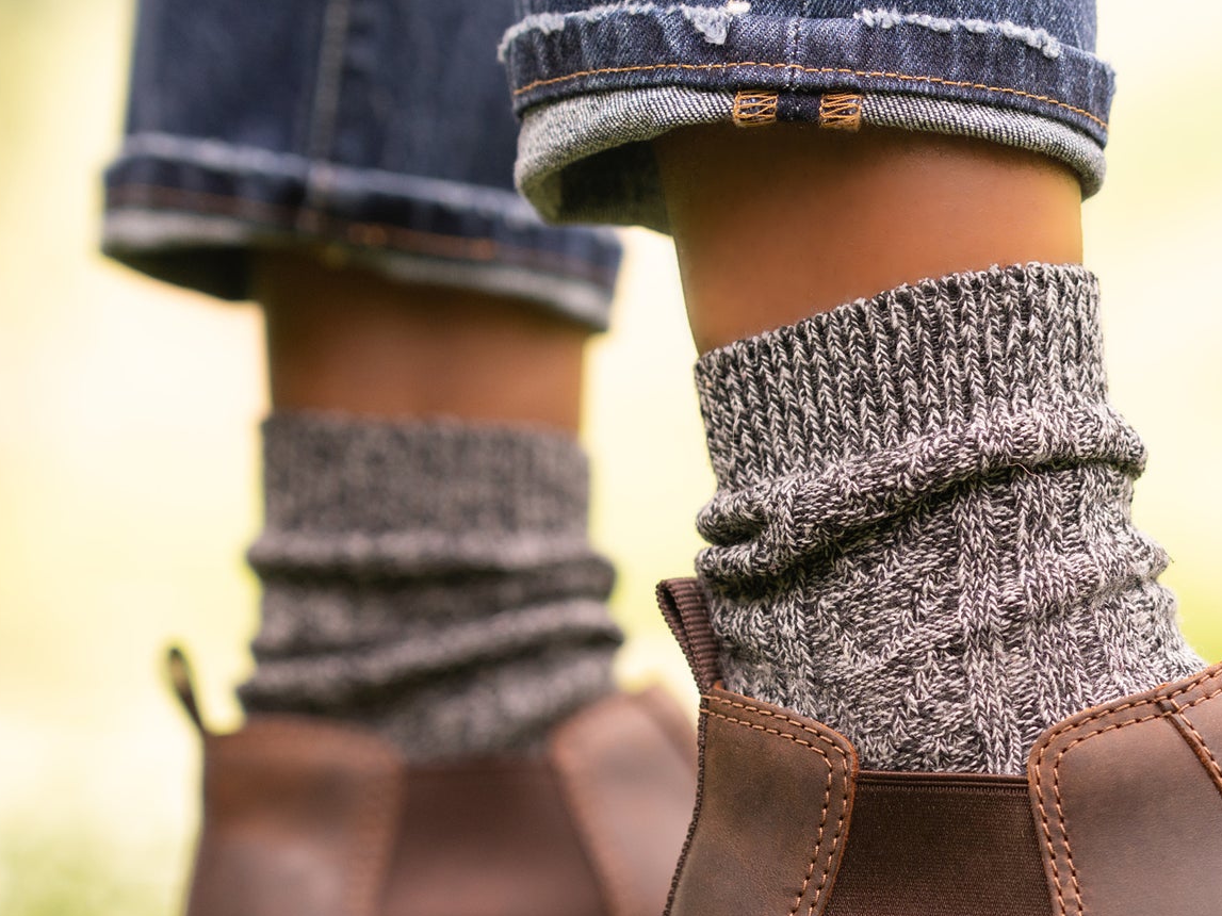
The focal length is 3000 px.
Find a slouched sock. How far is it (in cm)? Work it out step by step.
Pixel: (930, 521)
Endpoints: (858, 304), (1015, 768)
Size in pixels = √((1015 - 858)² + (768 - 304)²) = 490 px
True size ≈ 10.4 cm
Distance = focal length · true size / size in pixels = 3000 · 10.4 / 490 = 63.7 cm
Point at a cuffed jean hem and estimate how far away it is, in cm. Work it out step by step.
Pixel: (775, 76)
Endpoints: (515, 101), (1111, 76)
Size in pixels = √((1111 - 515)² + (101 - 76)²) = 597 px
True size ≈ 12.3 cm
Distance = focal length · true size / size in pixels = 3000 · 12.3 / 597 = 61.8 cm
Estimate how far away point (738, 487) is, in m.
0.66
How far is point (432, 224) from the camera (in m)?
0.83
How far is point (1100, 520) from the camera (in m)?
0.65
